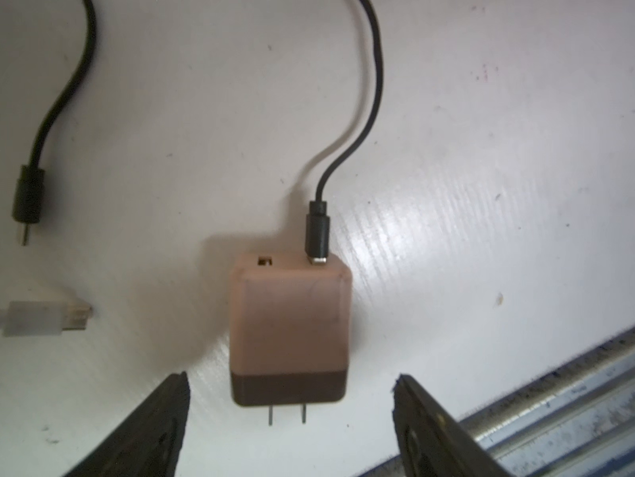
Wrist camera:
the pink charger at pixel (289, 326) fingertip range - 2.4 cm
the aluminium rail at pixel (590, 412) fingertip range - 16.3 cm
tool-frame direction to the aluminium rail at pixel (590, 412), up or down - down
